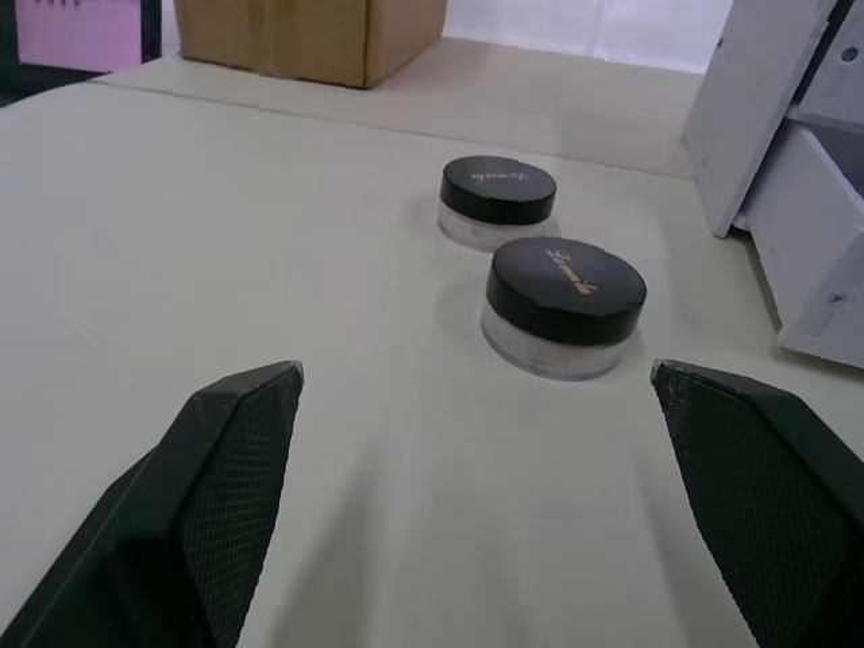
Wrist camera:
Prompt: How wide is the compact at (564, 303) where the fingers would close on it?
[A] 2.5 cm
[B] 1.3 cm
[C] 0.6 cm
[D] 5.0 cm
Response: [D] 5.0 cm

